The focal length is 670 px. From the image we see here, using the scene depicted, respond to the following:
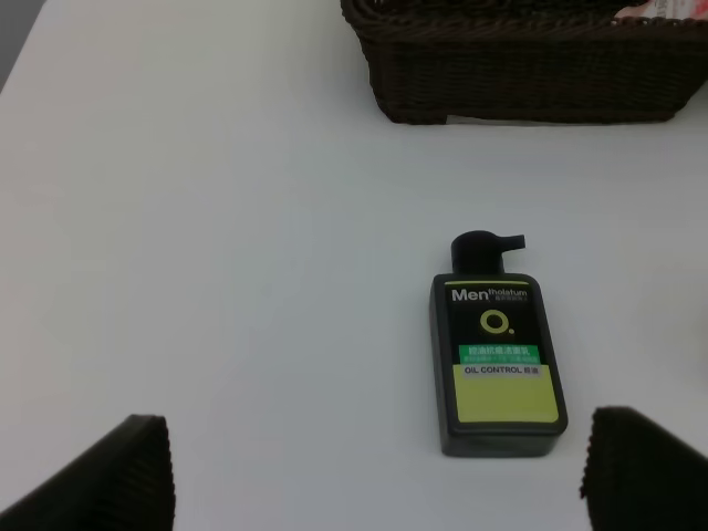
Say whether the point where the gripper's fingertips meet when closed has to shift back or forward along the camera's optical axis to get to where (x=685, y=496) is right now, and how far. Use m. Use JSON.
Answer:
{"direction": "back", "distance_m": 0.033}

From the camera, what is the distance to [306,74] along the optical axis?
1.856 ft

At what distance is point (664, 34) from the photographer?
44.1 cm

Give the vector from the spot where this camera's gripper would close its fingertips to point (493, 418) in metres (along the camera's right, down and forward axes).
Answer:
(0.068, 0.049, 0.234)

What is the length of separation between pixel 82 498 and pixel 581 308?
39.5cm

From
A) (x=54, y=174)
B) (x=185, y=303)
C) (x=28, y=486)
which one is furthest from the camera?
(x=54, y=174)

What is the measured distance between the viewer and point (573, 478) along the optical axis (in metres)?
0.376

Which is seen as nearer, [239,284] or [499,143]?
[239,284]

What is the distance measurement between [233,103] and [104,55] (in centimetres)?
12.7

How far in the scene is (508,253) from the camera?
465 millimetres

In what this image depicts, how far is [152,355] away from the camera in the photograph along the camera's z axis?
41.5 centimetres

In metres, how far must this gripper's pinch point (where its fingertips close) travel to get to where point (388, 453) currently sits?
0.269

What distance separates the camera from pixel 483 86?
1.612 feet

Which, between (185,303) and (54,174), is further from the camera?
(54,174)

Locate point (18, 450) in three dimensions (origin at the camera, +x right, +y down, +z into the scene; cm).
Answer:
(-19.1, 10.1, 38.0)

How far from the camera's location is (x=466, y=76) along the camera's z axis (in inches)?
18.95

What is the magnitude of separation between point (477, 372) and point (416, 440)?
0.055 meters

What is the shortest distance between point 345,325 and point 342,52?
0.271m

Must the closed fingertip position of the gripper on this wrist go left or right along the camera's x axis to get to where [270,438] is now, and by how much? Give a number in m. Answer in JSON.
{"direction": "left", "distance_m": 0.054}

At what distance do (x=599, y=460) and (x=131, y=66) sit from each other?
54.5 centimetres

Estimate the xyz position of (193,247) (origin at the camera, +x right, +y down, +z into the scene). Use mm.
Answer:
(-114, -16, 462)

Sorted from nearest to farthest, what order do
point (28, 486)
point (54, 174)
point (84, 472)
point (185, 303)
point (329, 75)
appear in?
point (84, 472) → point (28, 486) → point (185, 303) → point (54, 174) → point (329, 75)

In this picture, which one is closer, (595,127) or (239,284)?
(239,284)

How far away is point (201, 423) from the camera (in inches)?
15.40

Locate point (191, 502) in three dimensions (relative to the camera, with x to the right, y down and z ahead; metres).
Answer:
(-0.090, 0.126, 0.365)

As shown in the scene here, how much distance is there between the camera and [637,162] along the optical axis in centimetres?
51.5

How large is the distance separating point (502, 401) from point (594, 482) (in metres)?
0.248
